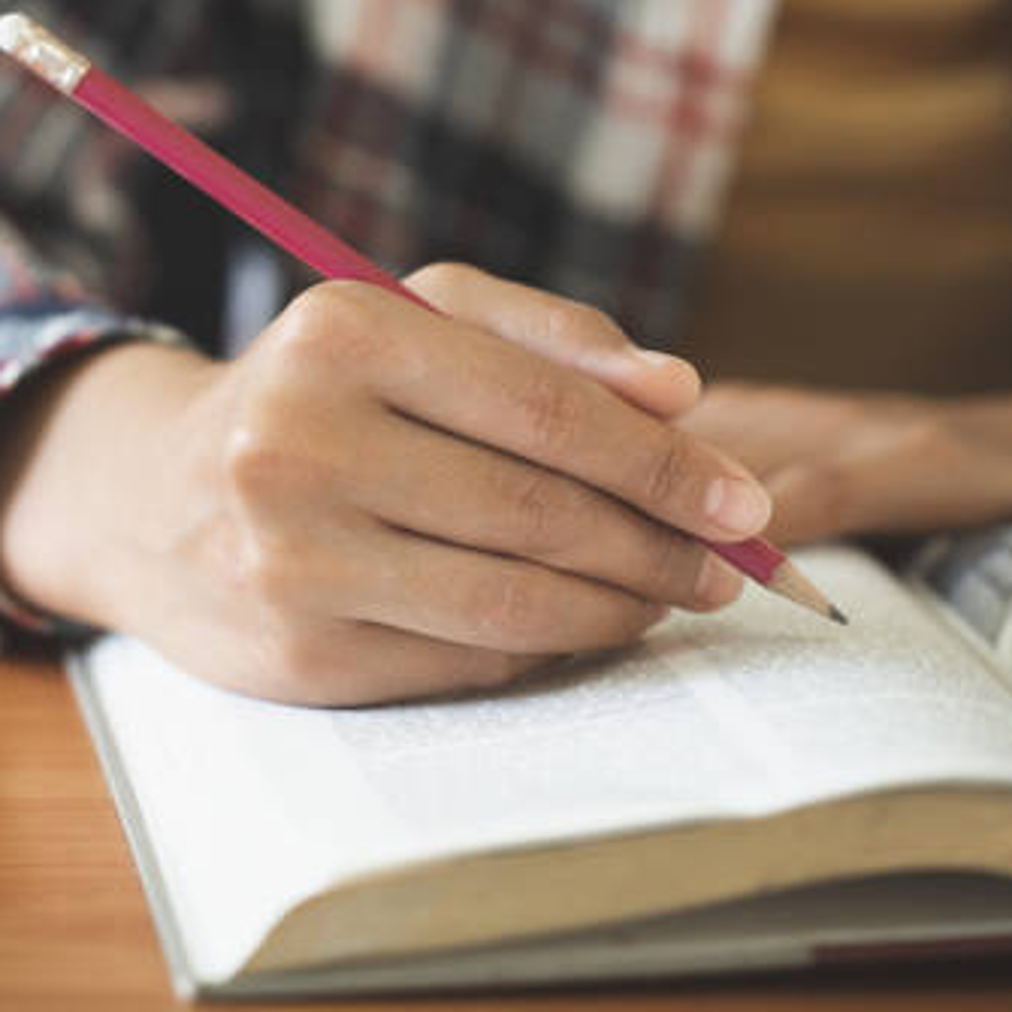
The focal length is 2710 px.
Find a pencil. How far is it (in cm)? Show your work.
Pixel: (297, 234)
Opposite edges: (1, 22), (847, 620)
Apparent size = sqrt((847 - 1)^2 + (620 - 22)^2) = 1036 px
Actual size ≈ 17.0 cm
Depth = focal length * actual size / apparent size = 2710 * 17.0 / 1036 = 44.5 cm
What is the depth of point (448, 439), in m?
0.44
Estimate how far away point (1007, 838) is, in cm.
39.7
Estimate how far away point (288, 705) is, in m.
0.45
